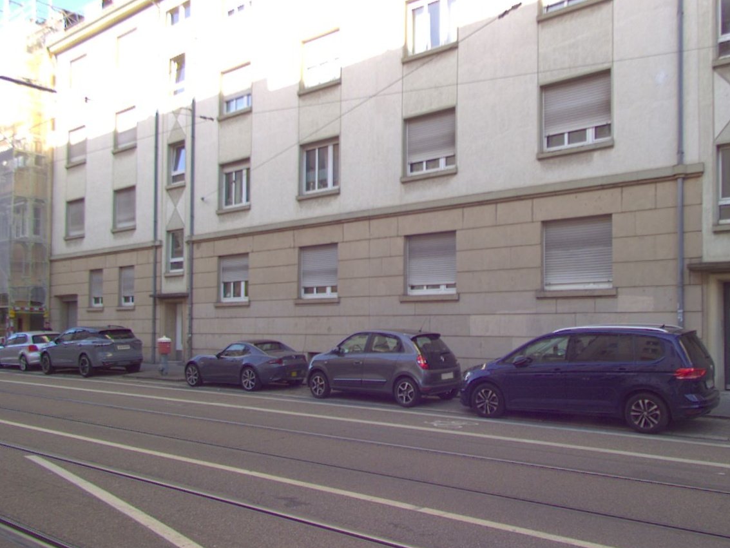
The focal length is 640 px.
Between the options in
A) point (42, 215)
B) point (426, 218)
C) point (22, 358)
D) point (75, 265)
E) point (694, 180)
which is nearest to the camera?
point (694, 180)

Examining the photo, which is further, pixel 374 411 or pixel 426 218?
pixel 426 218

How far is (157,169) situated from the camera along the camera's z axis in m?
26.1

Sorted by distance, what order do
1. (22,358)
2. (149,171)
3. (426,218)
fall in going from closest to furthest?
(426,218), (22,358), (149,171)

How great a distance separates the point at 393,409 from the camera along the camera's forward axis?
12650 mm

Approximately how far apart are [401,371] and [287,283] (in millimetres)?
8703

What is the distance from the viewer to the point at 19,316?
33279mm

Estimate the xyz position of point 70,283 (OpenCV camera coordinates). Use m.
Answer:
(-13.40, 0.46, 30.00)

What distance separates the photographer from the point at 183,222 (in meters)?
24.7

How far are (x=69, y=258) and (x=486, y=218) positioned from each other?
21.5 metres

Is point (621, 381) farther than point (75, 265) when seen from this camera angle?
No

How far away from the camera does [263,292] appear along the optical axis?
21.5 metres

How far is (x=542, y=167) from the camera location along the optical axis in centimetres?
1539

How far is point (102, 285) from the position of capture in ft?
92.8

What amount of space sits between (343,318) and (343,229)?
8.49ft

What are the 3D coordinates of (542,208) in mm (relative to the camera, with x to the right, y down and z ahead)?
(4237, -1515, 15267)

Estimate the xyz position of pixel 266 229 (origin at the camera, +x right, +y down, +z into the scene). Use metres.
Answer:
(-3.21, -1.40, 21.41)

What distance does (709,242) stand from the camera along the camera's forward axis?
1289 cm

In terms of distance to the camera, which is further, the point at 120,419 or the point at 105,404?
the point at 105,404

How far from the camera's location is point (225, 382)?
16.6 metres

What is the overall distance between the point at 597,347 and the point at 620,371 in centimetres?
75

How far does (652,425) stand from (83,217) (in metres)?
26.6

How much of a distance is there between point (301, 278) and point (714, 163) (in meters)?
12.1
